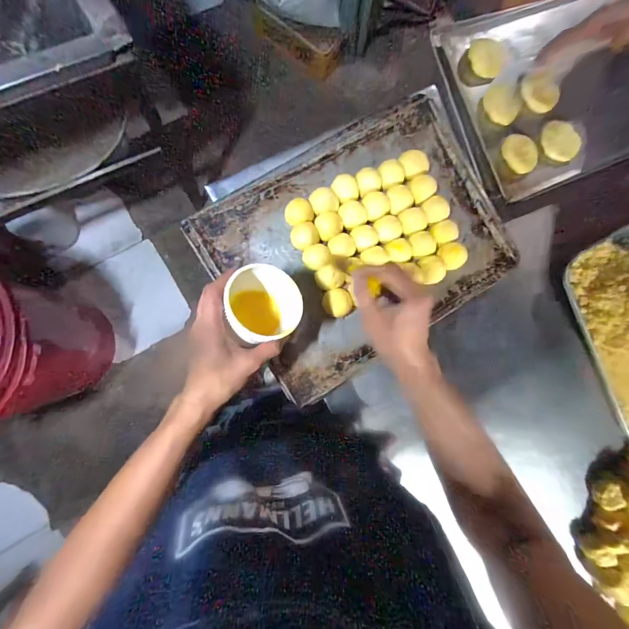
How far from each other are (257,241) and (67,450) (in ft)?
4.467

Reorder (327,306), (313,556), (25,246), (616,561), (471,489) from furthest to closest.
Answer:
(25,246)
(616,561)
(327,306)
(471,489)
(313,556)

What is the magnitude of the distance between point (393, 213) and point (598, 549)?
724 mm

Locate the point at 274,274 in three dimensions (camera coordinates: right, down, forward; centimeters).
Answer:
(-4.9, -4.9, 38.6)

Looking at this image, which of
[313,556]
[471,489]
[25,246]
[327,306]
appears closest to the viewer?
[313,556]

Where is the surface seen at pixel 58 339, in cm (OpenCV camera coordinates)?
(-100.5, 9.9, 123.5)

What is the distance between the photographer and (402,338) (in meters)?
0.361

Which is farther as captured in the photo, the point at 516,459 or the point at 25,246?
the point at 25,246

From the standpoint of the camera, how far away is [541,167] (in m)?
0.579

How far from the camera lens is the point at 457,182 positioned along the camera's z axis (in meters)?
0.551

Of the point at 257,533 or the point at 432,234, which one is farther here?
the point at 432,234

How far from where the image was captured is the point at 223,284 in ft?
1.151

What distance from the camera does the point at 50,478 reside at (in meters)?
1.246

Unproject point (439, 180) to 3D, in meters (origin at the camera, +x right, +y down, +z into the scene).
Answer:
(0.219, -0.234, 0.550)

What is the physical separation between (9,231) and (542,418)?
161.6 centimetres

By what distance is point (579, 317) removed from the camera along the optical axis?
1.979 ft

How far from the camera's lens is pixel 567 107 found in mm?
708

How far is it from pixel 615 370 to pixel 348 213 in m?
0.603

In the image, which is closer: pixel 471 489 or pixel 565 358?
pixel 471 489

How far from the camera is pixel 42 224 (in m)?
1.135

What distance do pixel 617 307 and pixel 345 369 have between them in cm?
51.7

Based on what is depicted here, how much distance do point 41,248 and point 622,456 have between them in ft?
5.745

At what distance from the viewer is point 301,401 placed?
18.96 inches
